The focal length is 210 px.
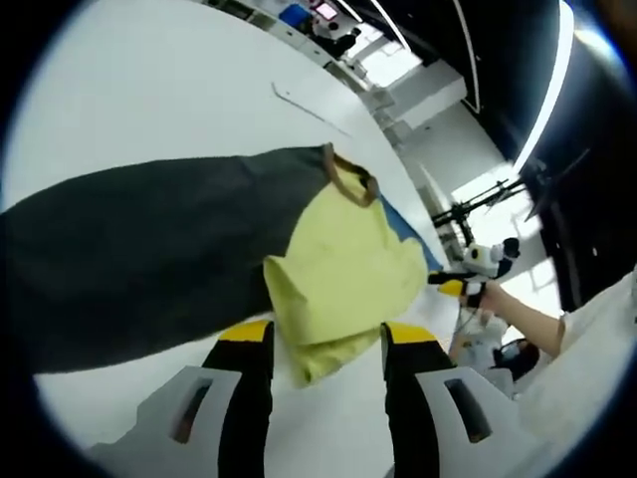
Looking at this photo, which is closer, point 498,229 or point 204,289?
point 204,289

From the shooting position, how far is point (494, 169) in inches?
130.77

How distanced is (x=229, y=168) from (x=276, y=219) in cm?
6.1

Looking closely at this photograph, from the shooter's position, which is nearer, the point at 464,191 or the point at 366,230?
the point at 366,230

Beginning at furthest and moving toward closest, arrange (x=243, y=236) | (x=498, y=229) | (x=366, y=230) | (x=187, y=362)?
1. (x=498, y=229)
2. (x=366, y=230)
3. (x=243, y=236)
4. (x=187, y=362)

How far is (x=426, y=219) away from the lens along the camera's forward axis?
0.740 metres

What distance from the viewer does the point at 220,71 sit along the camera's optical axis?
0.697ft

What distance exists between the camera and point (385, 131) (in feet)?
10.645

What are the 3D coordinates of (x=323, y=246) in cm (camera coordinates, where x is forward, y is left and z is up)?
(20.5, 0.3, -1.2)

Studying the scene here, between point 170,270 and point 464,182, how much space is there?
4916 mm

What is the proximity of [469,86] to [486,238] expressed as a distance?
324.3 centimetres

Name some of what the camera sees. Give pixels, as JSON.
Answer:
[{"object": "garment", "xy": [338, 269]}]

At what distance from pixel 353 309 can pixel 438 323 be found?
0.373 metres

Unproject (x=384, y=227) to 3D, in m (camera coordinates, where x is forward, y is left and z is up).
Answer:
(0.336, -0.094, 0.011)

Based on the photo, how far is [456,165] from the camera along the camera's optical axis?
3836mm

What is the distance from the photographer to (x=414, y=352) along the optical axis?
0.241ft

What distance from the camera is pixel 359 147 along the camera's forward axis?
0.489 m

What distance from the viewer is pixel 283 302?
12.7 cm
